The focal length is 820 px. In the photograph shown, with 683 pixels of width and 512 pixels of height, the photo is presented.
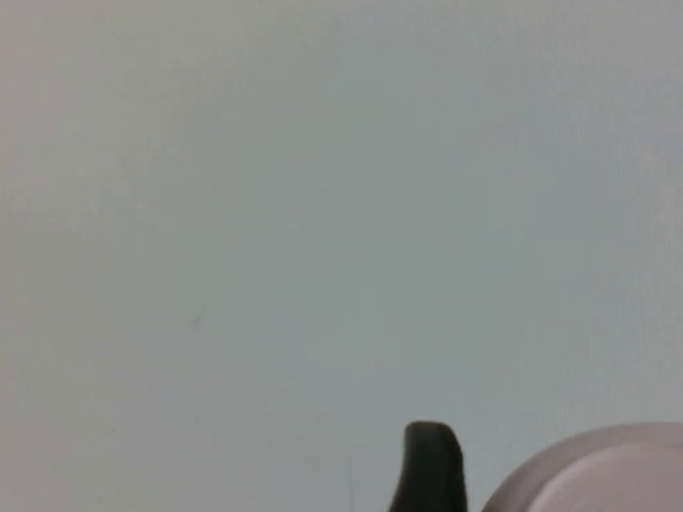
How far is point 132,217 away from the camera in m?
0.60

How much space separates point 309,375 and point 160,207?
0.17 m

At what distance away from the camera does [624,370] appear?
0.60 m

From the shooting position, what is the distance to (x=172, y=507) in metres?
0.64

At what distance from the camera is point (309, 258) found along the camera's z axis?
1.950 ft

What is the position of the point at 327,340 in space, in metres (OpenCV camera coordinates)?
(-0.011, 0.063, 0.607)

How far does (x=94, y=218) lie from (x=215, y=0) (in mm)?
178

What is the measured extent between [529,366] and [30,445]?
383 millimetres

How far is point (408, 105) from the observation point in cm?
57.3

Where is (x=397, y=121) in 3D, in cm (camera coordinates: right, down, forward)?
(3.9, -9.4, 57.4)

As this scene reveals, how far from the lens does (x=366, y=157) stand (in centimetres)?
57.9

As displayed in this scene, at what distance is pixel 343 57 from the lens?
578mm

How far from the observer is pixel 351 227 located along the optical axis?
58.7cm

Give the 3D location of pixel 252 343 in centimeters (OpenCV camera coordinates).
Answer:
(-6.7, 6.6, 61.4)

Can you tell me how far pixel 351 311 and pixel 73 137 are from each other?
9.27 inches

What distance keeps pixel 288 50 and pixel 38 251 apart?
0.23 meters

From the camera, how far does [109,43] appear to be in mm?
587

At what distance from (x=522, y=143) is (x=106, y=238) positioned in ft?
1.00
